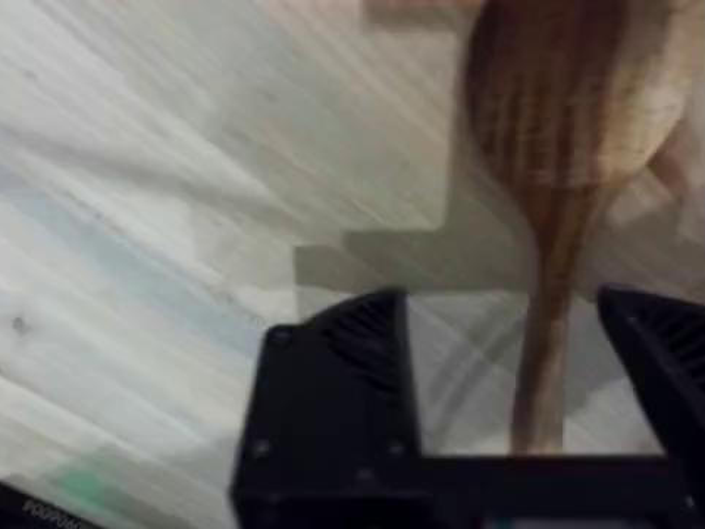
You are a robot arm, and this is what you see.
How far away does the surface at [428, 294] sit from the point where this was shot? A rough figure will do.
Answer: 0.21 m
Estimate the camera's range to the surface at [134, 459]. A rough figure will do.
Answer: 0.25 m
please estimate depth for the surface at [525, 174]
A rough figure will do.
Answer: 0.18 m
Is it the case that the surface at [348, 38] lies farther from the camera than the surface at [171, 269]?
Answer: Nope
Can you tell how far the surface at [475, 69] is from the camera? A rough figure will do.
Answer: 0.16 m
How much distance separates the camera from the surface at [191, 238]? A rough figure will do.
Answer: 0.20 m
